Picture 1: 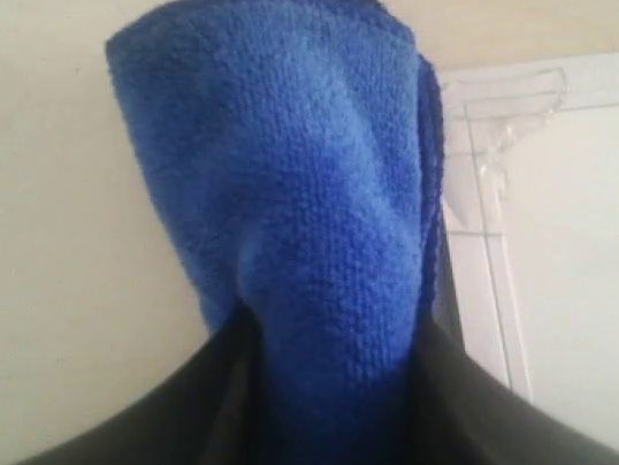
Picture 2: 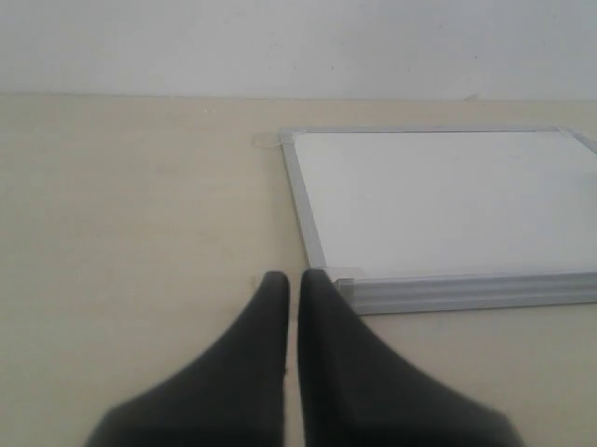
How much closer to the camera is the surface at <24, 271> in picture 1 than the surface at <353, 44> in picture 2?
489 millimeters
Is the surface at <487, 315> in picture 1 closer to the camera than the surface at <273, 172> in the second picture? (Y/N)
Y
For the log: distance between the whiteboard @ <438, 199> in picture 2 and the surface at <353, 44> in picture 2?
279 millimeters
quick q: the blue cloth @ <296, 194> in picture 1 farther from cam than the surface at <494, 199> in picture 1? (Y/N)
N
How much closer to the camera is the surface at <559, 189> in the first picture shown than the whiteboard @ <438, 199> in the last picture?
331 millimeters
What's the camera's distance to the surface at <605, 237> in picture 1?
145 millimeters
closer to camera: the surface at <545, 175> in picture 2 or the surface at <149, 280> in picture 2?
the surface at <149, 280> in picture 2
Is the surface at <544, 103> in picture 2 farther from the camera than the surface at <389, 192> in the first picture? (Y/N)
Y
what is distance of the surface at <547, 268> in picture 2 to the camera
401 millimeters
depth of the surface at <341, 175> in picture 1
97 millimeters
